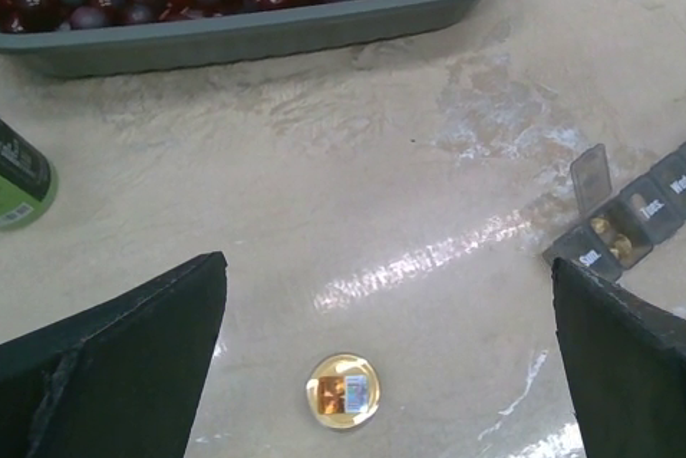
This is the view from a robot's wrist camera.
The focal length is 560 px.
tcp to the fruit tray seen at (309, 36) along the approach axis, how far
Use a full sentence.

The fruit tray seen at (309, 36) lies ahead of the gripper tips, along the gripper axis, by 0.213 m.

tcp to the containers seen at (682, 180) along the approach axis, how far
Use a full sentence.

The containers seen at (682, 180) lies ahead of the gripper tips, along the gripper axis, by 0.152 m.

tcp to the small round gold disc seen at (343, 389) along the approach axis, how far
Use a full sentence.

The small round gold disc seen at (343, 389) lies ahead of the gripper tips, along the gripper axis, by 0.030 m.

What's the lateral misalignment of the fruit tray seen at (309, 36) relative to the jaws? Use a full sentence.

Centering the tool tip on the fruit tray seen at (309, 36) calls for a sideways translation of 0.057 m left.

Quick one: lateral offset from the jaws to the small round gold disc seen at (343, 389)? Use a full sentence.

Seen from the wrist camera, the small round gold disc seen at (343, 389) is offset from the fingertips by 0.030 m left.

